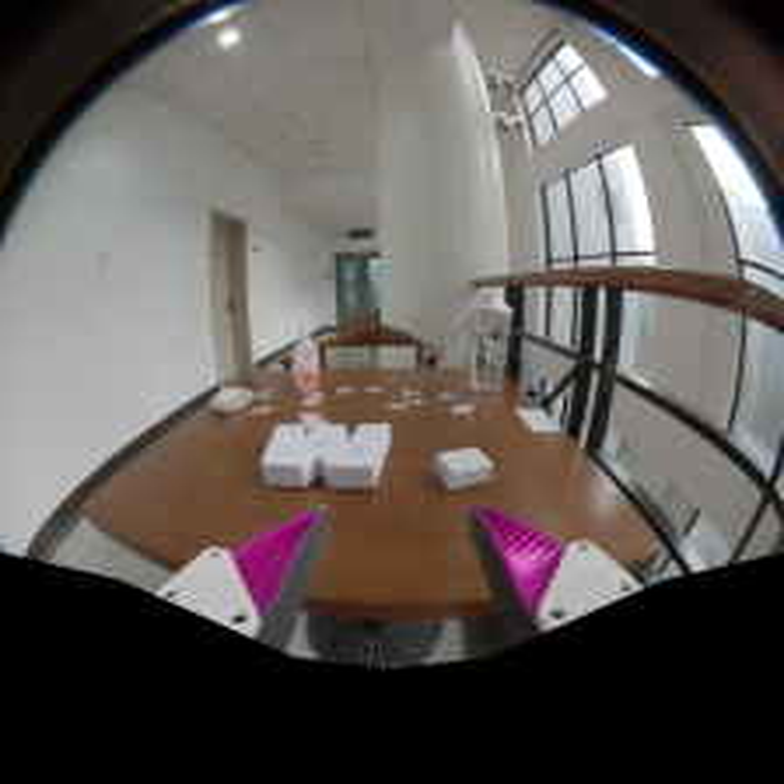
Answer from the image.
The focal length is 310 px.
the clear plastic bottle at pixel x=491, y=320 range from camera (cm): 55.8
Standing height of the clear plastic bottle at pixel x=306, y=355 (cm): 12.4
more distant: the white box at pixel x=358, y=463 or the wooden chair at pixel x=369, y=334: wooden chair
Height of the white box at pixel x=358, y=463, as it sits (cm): 3.5
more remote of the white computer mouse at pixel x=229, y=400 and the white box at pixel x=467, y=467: white computer mouse
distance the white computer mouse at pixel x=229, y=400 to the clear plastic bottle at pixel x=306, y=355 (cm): 19.1
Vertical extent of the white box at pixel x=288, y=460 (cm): 3.6
